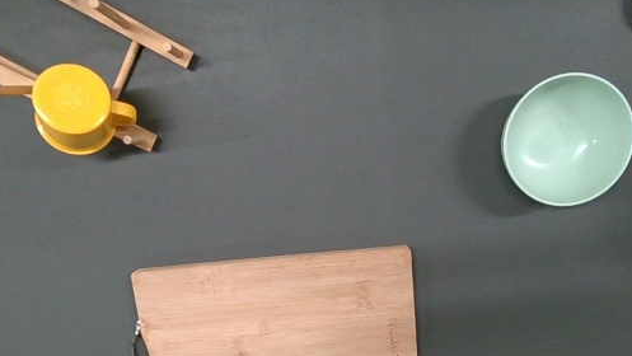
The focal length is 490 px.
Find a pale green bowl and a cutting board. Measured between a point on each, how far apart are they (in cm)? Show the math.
Pale green bowl: pixel (567, 135), depth ≈ 54.5 cm
Cutting board: pixel (285, 347), depth ≈ 59.9 cm
Difference in the image plane ≈ 40.2 cm
Depth difference = 59.9 - 54.5 = 5.4 cm
Straight-line distance = √(difference in the image plane² + depth difference²) = √(40.2² + 5.4²) = 40.6 cm
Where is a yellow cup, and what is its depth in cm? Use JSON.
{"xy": [79, 118], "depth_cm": 45.8}
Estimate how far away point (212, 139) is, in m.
0.561
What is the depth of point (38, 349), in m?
0.618
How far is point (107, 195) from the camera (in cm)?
57.6
